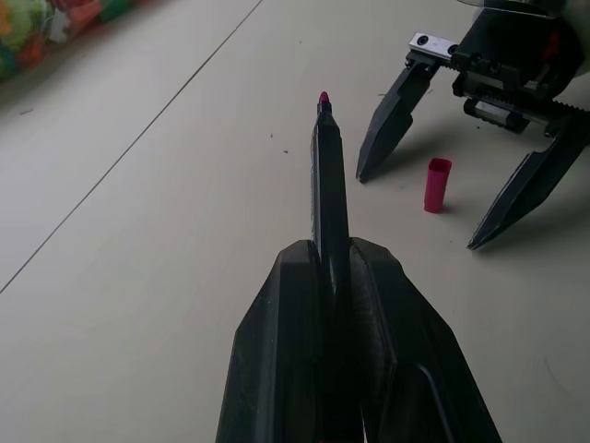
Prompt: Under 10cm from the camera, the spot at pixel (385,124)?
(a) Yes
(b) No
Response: b

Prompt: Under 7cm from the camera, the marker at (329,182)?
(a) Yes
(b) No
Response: b

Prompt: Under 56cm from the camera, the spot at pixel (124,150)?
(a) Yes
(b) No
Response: a

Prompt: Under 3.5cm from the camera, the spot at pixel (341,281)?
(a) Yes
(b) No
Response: b

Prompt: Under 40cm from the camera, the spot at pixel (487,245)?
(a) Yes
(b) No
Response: a

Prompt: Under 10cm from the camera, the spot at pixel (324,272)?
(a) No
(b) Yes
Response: b

